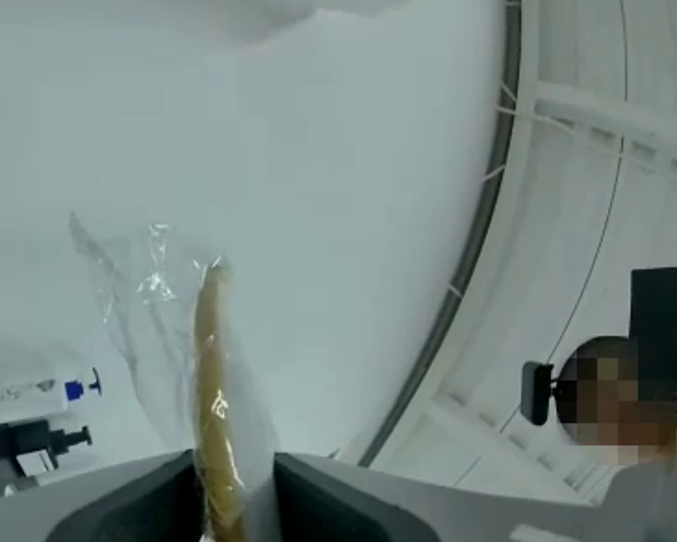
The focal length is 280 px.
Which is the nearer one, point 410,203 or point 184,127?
point 184,127

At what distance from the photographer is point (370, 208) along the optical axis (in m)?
0.770

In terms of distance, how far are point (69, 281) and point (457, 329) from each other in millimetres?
1796

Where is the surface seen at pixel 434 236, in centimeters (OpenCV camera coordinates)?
(39.8, -14.4, 121.7)

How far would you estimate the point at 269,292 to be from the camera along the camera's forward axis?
1.898ft

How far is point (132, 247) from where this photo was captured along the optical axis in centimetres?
32.3

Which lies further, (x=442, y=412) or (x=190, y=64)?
(x=442, y=412)

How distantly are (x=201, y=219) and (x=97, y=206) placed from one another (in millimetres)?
160

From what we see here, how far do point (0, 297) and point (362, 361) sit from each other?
112.0cm

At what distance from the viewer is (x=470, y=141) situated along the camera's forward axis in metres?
1.234

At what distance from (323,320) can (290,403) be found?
306 mm

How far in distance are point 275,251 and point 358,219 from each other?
27.6 centimetres

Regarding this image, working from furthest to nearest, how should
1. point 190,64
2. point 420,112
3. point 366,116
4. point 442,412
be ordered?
point 442,412, point 420,112, point 366,116, point 190,64

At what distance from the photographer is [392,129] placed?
29.10 inches

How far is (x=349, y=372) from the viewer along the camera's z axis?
1.065 metres

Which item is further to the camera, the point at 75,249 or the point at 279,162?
the point at 279,162

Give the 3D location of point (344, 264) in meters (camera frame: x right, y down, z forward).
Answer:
(0.015, -0.017, 0.763)

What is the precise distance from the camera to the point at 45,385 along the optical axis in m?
0.221

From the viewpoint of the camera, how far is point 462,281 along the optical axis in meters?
1.707

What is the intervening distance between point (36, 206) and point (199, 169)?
234mm

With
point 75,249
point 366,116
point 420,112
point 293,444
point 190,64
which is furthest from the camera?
point 293,444

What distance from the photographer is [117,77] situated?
24.8 cm

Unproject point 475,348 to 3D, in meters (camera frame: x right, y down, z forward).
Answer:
(0.871, 0.442, 1.744)
